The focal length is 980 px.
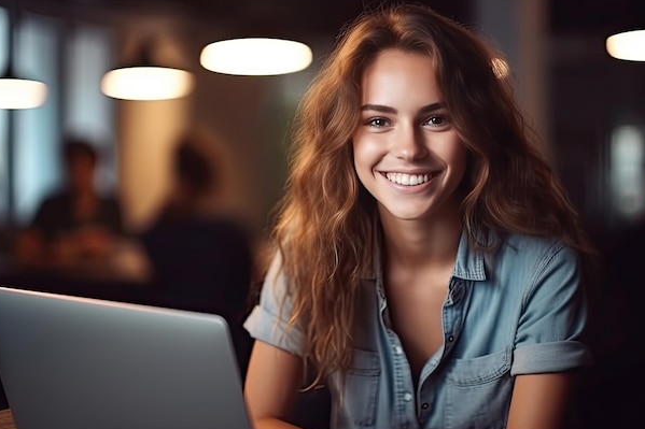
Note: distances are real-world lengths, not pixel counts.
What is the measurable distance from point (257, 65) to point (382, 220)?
308 cm

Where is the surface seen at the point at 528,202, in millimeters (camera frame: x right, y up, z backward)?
(382, 22, -1824)

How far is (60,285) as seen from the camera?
5014 mm

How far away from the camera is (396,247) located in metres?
1.86

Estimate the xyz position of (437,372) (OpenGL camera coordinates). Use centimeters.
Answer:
(21, -29, -178)

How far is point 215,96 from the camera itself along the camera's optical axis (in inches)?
204

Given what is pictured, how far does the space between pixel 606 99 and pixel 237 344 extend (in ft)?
6.52

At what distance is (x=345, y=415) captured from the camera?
1.85 meters

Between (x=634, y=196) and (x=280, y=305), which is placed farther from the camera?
(x=634, y=196)

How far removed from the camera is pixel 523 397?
1.62 meters

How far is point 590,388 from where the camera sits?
3.31m

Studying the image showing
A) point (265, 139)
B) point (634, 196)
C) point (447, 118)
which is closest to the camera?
point (447, 118)

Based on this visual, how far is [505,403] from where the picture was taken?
70.3 inches

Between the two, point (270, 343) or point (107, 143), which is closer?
point (270, 343)

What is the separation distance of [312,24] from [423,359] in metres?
3.29

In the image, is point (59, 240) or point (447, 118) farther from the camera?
point (59, 240)

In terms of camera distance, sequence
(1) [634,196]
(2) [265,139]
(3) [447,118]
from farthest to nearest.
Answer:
(2) [265,139], (1) [634,196], (3) [447,118]

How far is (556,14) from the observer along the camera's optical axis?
4.23m

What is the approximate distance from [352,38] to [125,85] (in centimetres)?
379

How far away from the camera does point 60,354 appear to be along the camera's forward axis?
1260mm

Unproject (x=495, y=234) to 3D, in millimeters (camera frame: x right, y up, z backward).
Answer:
(317, -37, -1796)

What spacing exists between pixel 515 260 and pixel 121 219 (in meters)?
3.76

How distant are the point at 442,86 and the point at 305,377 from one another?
0.60 m
